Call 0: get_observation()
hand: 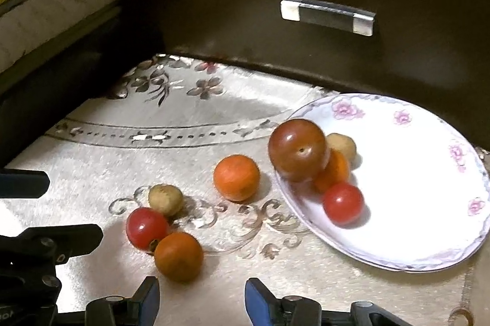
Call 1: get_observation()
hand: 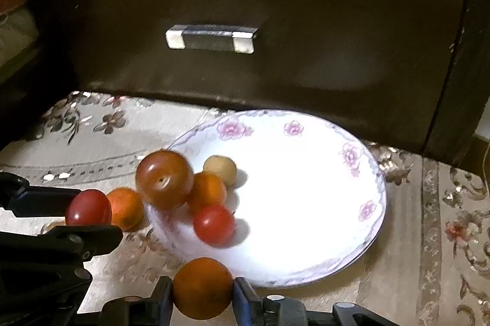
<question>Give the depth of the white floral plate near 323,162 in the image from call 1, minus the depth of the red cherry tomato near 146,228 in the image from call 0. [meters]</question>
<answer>0.053 m</answer>
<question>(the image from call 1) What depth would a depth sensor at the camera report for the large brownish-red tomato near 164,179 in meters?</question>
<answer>0.206 m</answer>
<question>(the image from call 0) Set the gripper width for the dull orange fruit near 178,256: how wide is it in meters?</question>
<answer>0.032 m</answer>
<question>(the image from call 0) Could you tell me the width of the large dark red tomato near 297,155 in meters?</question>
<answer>0.039 m</answer>
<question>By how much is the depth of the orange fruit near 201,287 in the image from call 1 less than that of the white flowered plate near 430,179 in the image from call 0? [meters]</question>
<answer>0.086 m</answer>
